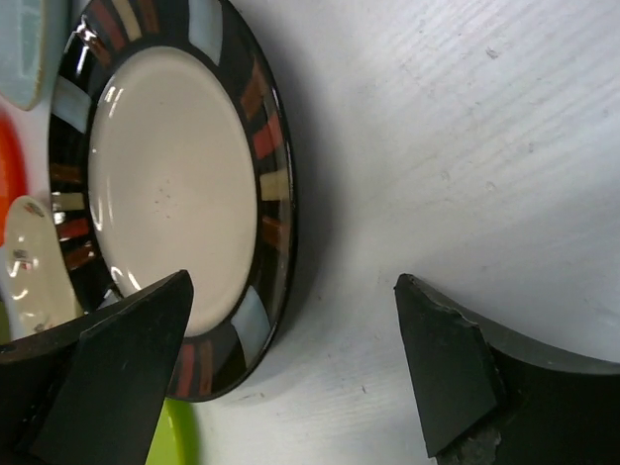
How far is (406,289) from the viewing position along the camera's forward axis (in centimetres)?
13.8

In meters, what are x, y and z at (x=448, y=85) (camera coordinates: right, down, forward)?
(0.045, -0.048, 0.127)

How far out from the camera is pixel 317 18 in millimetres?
154

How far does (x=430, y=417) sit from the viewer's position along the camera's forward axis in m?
0.113

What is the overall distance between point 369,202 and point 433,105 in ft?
0.135

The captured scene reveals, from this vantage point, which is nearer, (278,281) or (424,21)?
(424,21)

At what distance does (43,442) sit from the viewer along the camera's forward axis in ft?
0.221

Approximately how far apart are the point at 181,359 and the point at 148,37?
17.4 centimetres

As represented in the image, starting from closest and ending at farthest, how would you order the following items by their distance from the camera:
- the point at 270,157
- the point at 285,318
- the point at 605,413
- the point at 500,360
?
the point at 605,413 < the point at 500,360 < the point at 270,157 < the point at 285,318

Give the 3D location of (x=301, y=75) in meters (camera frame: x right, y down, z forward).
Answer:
(-0.003, -0.065, 0.162)

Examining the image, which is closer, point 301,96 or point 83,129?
point 301,96

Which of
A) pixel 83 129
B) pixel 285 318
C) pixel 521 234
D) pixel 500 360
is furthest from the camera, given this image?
pixel 83 129

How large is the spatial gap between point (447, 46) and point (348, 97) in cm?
3.9

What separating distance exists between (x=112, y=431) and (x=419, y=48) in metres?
0.144

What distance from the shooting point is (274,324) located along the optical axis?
159 millimetres

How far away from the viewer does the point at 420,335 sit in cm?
12.3

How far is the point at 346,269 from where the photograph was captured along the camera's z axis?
0.161m

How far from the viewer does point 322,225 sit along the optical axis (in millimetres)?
165

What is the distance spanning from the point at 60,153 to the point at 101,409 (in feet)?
0.779

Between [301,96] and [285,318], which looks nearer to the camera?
[301,96]

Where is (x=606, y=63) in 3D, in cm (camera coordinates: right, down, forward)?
(7.9, -4.5, 10.3)

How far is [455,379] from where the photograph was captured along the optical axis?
0.312ft
